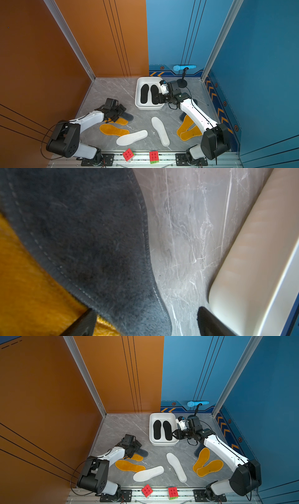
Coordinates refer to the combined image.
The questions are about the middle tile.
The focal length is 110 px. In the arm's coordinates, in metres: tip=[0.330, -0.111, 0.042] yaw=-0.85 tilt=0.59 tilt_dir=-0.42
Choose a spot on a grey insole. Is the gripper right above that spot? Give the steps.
Grey insole: at (87, 230)
Where the gripper would land: (137, 299)
Offset right in the image ≈ -0.038 m
Offset up in the image ≈ 0.066 m
Image right, in the arm's axes = (cos(yaw), sin(yaw)) = (cos(-0.85), sin(-0.85)) = (0.660, -0.751)
Image up, in the arm's axes = (-sin(yaw), cos(yaw)) = (0.751, 0.660)
Move = offset right · image right + offset up · image up = -0.038 · (0.660, -0.751) + 0.066 · (0.751, 0.660) = (0.024, 0.072) m
New position = tip + move = (0.330, -0.111) + (0.024, 0.072) = (0.354, -0.039) m
Distance to move = √(0.024² + 0.072²) = 0.076 m
Lined up (within 0.02 m)? 0.076 ≥ 0.02, so no
